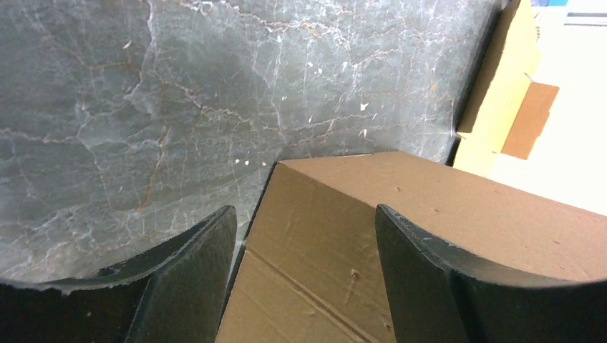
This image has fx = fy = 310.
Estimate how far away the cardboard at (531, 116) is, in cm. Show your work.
Real size ~ 17.5 cm
Endpoints: (514, 156), (546, 84)
Apparent size = sqrt((546 - 514)**2 + (156 - 84)**2) = 79 px
Depth = focal length * real size / apparent size = 310 * 17.5 / 79 = 68.7 cm
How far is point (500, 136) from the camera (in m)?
0.686
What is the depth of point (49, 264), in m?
0.125
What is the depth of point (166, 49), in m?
0.130
